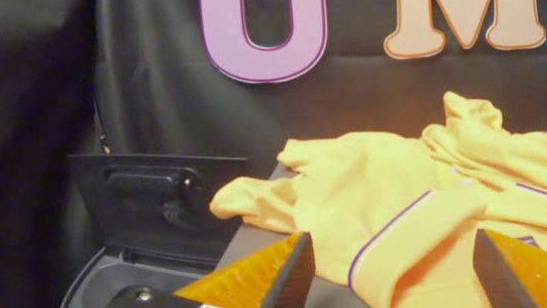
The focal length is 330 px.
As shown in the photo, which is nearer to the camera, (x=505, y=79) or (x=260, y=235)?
(x=260, y=235)

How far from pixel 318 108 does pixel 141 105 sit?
1.302 ft

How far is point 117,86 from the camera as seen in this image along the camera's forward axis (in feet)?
2.105

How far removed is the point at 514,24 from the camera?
0.404m

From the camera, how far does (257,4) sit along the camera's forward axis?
1.820 ft

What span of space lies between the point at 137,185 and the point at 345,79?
1.301 ft

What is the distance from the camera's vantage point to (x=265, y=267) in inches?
4.91

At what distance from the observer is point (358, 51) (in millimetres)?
520

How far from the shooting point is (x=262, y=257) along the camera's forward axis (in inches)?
5.25

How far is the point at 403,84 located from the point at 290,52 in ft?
0.701

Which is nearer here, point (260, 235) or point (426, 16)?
point (260, 235)

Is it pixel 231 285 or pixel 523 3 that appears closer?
pixel 231 285

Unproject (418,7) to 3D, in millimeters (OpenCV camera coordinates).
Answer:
(222, -274, 446)

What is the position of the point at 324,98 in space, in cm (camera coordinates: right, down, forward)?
(9.0, -11.3, 57.6)

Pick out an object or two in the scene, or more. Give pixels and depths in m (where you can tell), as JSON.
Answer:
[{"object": "raised lid", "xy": [153, 203], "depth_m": 0.459}, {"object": "clothes", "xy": [439, 213]}]

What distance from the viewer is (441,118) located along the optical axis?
52.1 centimetres

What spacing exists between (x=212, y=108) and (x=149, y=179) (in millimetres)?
276

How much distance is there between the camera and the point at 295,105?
0.602 m
